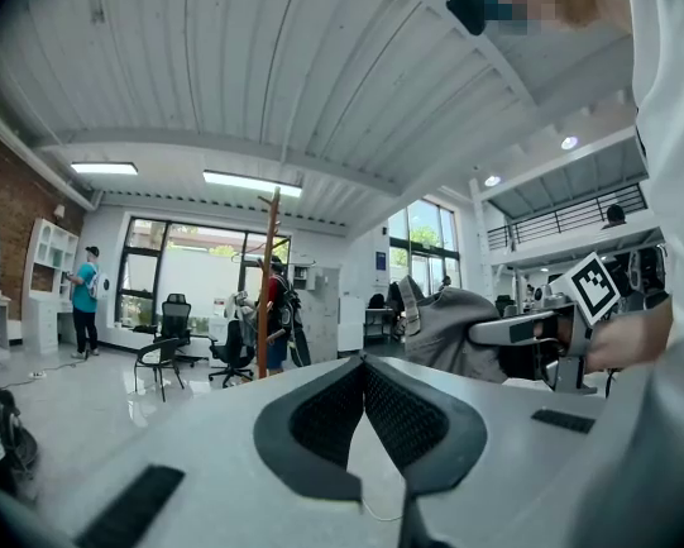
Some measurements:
1. Is the spot at <310, 330> nearer to the camera than the spot at <484, 360>, or the other way round?
spot at <484, 360>
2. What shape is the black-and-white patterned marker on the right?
It is square.
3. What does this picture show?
It shows a wide-angle view of a bright indoor workspace with people, chairs and large windows, seen from behind a dark two-fingered gripper.
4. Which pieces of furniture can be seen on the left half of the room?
Chairs, white shelving, a coat stand
5. Farther one, the coat rack at <266, 271> or the spot at <336, 228>?
spot at <336, 228>
6. Can you tell how far the spot at <250, 172> is from the camera (m)? Just the number.
2.38
